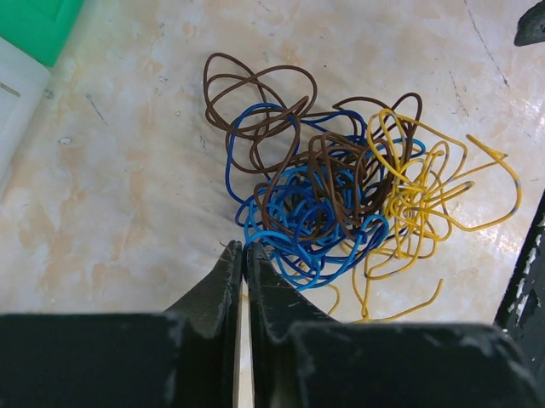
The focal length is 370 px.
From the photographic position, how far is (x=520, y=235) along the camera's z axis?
269mm

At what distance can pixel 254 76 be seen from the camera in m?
0.203

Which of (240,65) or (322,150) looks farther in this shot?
(240,65)

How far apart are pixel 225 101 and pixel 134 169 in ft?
0.201

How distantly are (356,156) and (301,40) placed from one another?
0.080 metres

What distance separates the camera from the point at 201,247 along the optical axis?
0.198 m

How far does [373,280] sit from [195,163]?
0.130 metres

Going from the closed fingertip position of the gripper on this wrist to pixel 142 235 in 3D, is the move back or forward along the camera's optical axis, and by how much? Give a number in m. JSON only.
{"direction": "forward", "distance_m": 0.039}

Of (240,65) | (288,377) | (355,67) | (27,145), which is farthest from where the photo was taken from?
(355,67)

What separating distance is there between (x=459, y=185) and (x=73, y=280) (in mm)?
238

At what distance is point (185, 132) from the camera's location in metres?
0.194

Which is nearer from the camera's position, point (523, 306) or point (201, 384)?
point (201, 384)

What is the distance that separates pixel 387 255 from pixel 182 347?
21.6 cm

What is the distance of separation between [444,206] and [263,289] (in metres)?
0.191

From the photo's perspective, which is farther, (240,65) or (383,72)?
(383,72)

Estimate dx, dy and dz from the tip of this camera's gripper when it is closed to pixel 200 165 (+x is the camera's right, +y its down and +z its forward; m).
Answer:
(-0.028, -0.040, 0.048)

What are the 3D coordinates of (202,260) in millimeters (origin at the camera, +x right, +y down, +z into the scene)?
(-39, 31, 198)

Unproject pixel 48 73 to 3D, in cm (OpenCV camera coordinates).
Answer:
(-9.5, -5.5, 14.8)

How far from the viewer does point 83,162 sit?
0.178m

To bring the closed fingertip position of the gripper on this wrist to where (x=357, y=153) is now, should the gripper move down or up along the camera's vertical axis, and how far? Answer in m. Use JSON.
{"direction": "up", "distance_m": 0.044}

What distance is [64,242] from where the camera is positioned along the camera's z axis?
0.176m

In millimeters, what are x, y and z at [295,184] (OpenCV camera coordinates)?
(11, -10, 189)

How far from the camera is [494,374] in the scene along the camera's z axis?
3.2 centimetres

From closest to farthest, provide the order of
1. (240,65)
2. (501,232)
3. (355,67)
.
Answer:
(240,65) → (355,67) → (501,232)

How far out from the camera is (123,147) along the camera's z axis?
184 mm

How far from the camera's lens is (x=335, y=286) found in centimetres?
22.4

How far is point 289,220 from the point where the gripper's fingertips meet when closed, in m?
0.042
